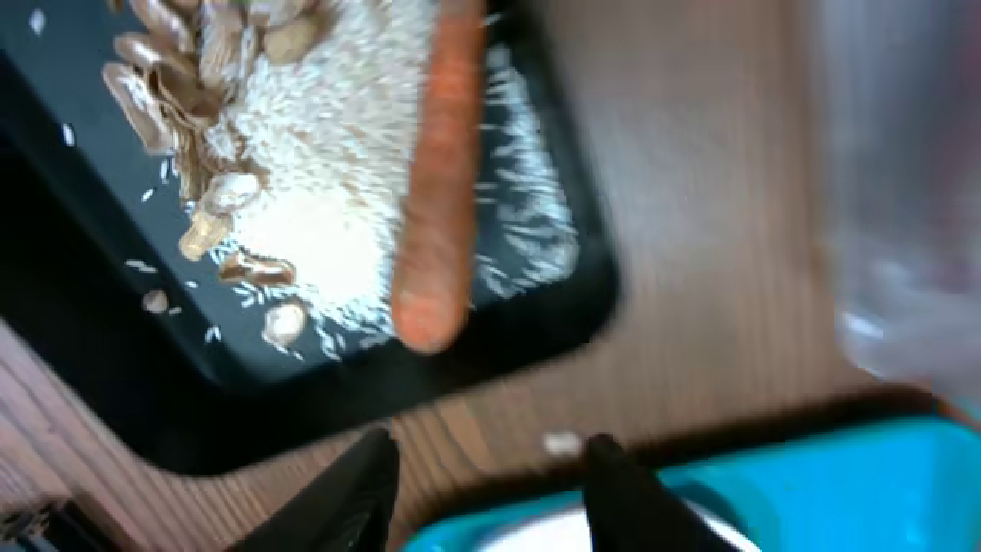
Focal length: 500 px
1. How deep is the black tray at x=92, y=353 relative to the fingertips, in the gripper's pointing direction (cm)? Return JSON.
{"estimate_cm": 7}
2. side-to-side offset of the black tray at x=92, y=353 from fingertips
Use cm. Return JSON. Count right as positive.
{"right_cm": -14}
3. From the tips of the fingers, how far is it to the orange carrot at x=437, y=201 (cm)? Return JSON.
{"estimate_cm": 9}
